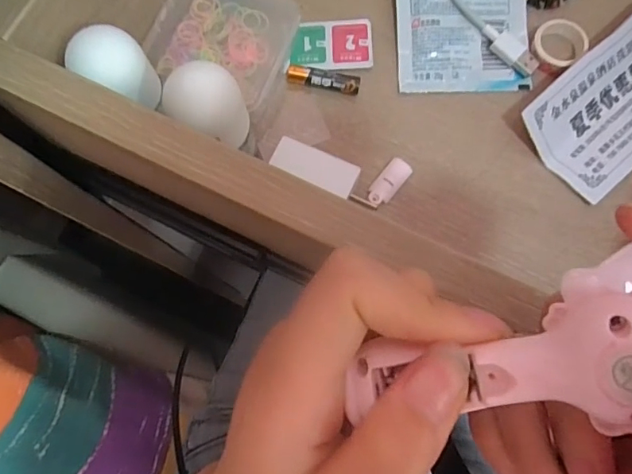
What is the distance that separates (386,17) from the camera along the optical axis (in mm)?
286

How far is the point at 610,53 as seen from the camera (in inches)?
10.57

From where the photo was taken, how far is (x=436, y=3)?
0.921ft

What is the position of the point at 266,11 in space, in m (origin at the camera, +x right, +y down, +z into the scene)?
(-0.030, -0.138, 0.286)

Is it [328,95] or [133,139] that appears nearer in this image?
[133,139]

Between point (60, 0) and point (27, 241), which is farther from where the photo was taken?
point (27, 241)

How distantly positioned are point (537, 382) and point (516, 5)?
0.849 feet

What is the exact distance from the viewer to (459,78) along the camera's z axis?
27.7 centimetres

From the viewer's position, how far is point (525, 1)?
0.283 m

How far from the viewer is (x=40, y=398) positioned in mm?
452

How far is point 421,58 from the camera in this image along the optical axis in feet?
0.913

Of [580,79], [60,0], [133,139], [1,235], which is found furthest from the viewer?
[1,235]

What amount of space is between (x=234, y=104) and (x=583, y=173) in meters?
0.196

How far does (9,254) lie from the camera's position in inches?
23.30

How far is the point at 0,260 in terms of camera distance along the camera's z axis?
1.910 feet

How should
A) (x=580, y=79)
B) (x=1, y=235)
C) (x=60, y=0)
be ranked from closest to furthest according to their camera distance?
(x=60, y=0), (x=580, y=79), (x=1, y=235)

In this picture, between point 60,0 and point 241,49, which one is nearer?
point 60,0

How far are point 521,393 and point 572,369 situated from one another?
0.041 feet

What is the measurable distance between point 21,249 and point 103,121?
0.527m

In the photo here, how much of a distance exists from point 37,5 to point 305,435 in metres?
0.197

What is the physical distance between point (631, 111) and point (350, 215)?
0.687 ft

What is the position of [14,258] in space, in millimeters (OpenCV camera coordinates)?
(-390, 28, 601)

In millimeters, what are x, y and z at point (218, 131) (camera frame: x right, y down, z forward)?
(-43, -47, 206)
